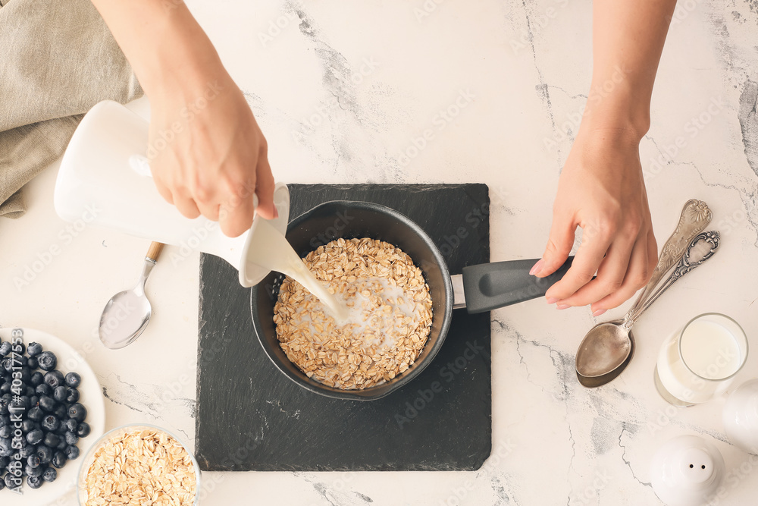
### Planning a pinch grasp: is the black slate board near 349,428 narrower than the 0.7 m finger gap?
Yes.

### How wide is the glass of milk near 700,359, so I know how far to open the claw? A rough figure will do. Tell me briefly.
That'd be about 0.07 m.

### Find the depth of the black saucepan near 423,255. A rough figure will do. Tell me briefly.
Looks like 0.68 m.

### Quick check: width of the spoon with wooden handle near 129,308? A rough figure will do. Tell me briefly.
About 0.04 m.

